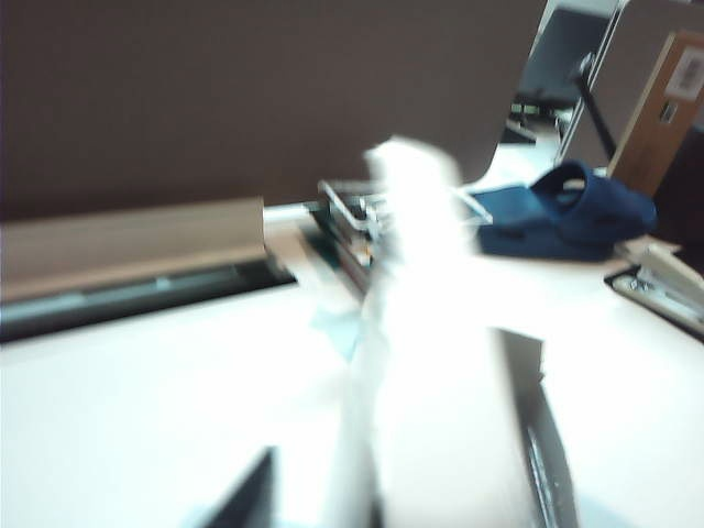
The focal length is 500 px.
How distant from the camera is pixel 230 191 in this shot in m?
0.569

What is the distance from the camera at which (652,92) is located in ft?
2.285

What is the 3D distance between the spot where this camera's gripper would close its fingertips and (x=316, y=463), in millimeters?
274

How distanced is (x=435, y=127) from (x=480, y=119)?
0.285 feet

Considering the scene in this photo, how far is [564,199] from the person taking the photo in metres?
0.690

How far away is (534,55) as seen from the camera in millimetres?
1223

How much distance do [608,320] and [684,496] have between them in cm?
23.1

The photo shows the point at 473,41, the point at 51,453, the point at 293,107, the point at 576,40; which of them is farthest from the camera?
the point at 576,40

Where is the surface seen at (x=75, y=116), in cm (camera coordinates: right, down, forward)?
(-25.1, -13.1, 44.1)

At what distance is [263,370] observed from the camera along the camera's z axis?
0.416 metres

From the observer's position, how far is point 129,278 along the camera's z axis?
19.29 inches

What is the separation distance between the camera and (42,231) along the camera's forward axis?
44.9 centimetres

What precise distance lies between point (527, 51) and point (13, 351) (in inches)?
27.66

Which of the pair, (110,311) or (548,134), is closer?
(110,311)

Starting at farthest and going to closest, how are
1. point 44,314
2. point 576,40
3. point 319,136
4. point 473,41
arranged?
point 576,40 → point 473,41 → point 319,136 → point 44,314

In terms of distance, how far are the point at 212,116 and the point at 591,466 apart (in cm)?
46.6

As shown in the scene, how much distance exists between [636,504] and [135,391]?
0.379m

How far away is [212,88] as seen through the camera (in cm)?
49.3

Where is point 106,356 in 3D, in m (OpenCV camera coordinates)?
(-0.203, 0.073, 0.400)

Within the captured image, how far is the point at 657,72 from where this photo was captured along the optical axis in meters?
0.687

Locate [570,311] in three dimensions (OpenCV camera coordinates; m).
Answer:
(0.241, 0.054, 0.578)

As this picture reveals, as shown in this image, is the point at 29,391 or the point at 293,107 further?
the point at 293,107

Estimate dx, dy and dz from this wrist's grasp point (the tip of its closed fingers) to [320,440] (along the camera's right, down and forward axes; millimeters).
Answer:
(-21, 90, 271)

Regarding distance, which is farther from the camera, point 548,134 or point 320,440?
point 548,134

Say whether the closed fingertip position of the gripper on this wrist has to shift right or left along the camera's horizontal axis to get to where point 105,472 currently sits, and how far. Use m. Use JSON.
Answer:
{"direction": "left", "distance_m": 0.153}

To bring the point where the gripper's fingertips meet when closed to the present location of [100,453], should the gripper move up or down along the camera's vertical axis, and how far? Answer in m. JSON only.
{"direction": "down", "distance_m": 0.085}

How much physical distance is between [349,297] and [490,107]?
0.391m
